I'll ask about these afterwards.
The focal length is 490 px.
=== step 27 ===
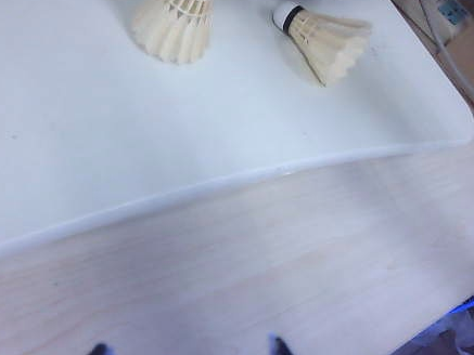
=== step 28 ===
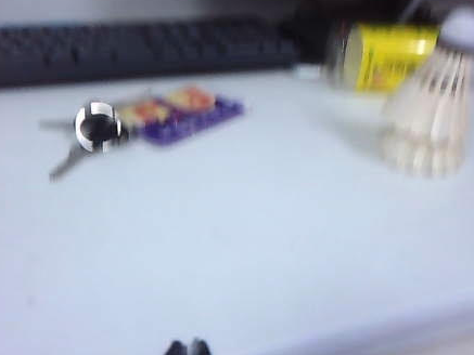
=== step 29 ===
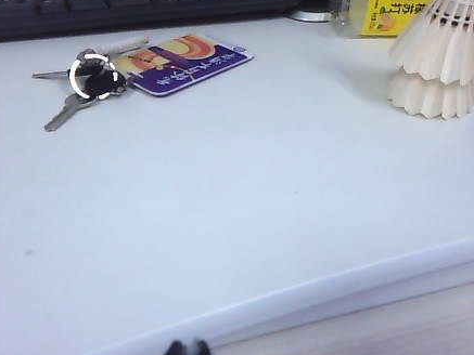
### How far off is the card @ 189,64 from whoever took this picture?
~0.392 meters

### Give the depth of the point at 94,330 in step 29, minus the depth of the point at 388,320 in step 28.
-0.043 meters

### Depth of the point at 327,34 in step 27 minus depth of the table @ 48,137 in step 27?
~0.127 meters

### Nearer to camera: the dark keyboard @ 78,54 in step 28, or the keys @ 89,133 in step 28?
The keys

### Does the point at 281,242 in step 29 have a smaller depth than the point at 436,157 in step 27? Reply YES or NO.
YES

